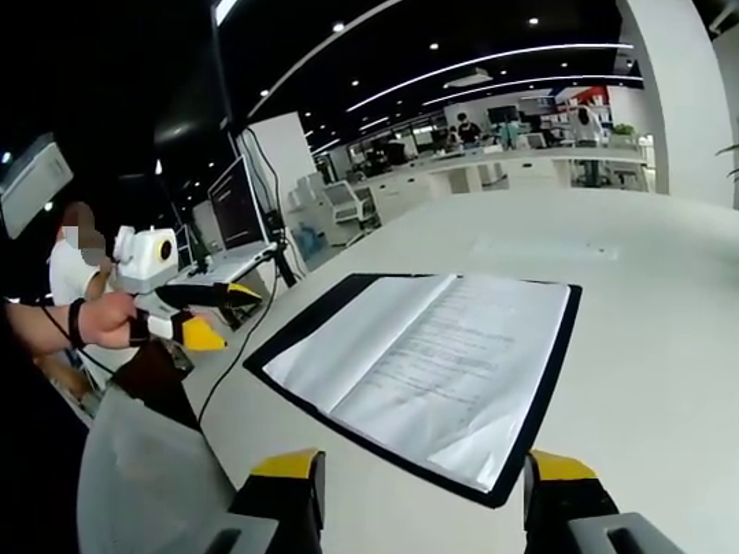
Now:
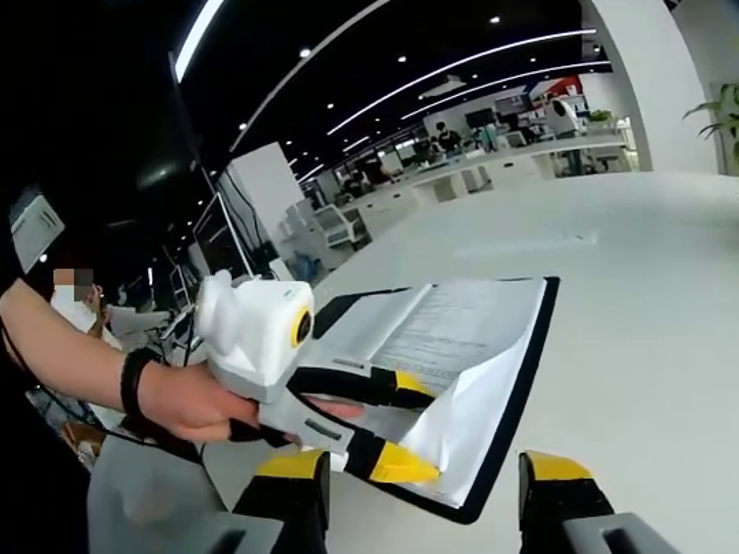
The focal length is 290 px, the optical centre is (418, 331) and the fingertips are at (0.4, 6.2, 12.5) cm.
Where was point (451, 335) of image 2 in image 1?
[479, 327]
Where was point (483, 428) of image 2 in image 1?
[511, 419]
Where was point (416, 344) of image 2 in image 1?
[444, 332]
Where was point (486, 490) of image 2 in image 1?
[512, 479]
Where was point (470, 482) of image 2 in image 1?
[497, 470]
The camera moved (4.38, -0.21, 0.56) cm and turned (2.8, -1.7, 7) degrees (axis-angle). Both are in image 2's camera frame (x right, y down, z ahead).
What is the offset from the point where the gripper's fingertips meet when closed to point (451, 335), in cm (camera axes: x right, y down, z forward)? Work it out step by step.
Same point in image 1: (479, 327)
Lens distortion: small
With the camera's turn undone = (479, 327) rotated by (-2.8, 1.7, -7) degrees = (488, 333)
Disparity in x = 488 - 451 = 37 px
Pixels from centre = 488 - 418 = 70 px
Depth = (focal length * move right - pixels from centre * move ahead) / disparity = (290 * 4.38 - 70 * 0.56) / 37 = (1270.2 - 39.2) / 37 = 1231 / 37 = 33.3 cm
Right of the camera = (x - centre x) * depth / focal length = (451 - 418) * 33.3 / 290 = 3.8 cm
Down from the camera = (y - centre y) * depth / focal length = (335 - 331) * 33.3 / 290 = 0.5 cm
Offset = (right, down, depth) - fingertips = (3.8, 0.5, 33.3) - (0.4, 6.2, 12.5) = (3.4, -5.7, 20.8) cm
Between the fingers? no
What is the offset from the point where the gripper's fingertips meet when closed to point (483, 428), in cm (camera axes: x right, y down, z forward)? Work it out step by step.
Same point in image 1: (511, 419)
Lens distortion: too large to triangulate
Estimated depth ~ 21.4 cm
Right of the camera ~ 5.1 cm
Down from the camera ~ 7.6 cm
Offset = (right, down, depth) - fingertips = (5.1, 7.6, 21.4) - (0.4, 6.2, 12.5) = (4.7, 1.4, 8.9) cm
Between the fingers? no
